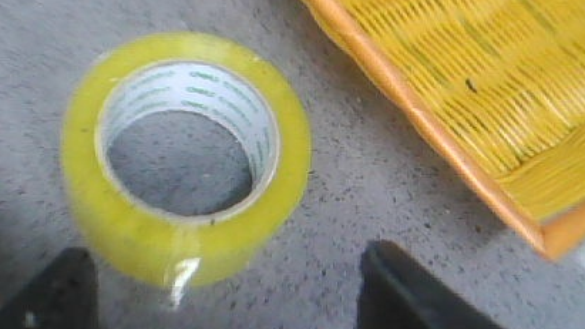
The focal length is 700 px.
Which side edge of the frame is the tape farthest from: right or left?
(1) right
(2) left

1

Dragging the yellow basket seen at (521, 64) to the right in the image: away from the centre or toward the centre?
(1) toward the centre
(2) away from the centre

2

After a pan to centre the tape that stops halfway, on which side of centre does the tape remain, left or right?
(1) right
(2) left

2

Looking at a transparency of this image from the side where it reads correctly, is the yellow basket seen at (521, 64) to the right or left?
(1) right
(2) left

1

